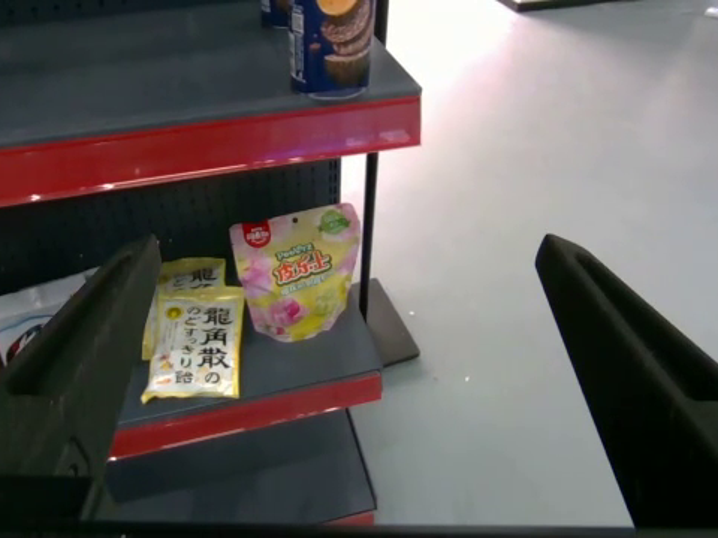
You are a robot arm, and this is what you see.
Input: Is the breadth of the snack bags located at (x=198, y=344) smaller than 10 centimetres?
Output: No.
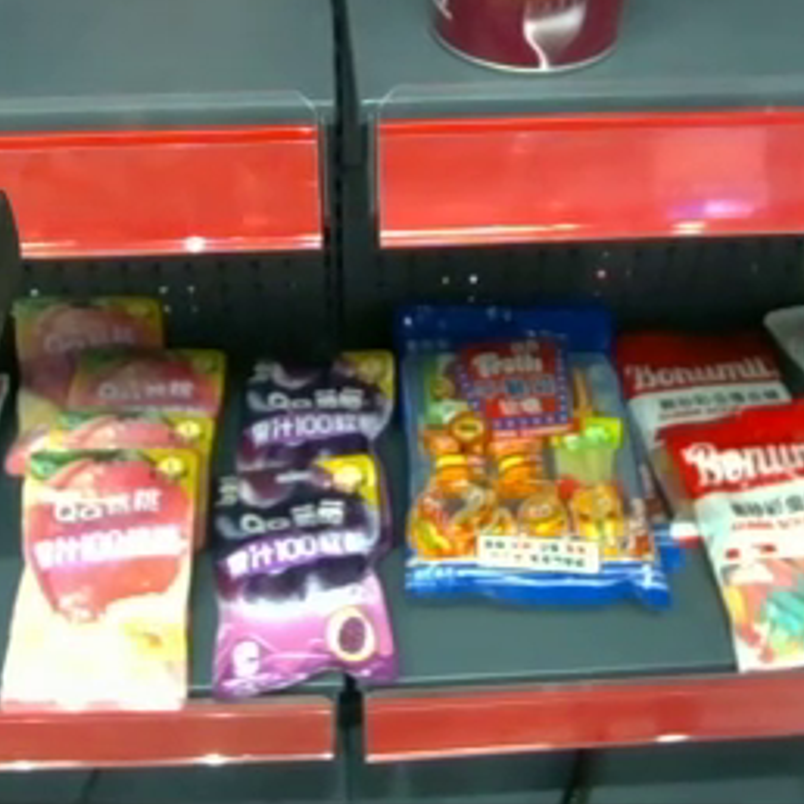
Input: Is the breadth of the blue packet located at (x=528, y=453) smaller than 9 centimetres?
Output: No.
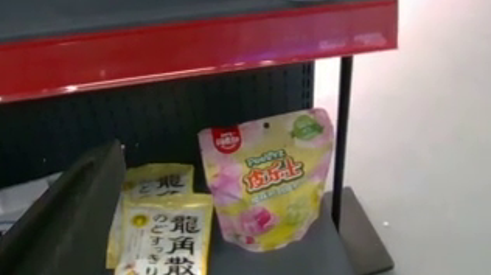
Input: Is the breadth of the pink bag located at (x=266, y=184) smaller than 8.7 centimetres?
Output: No.
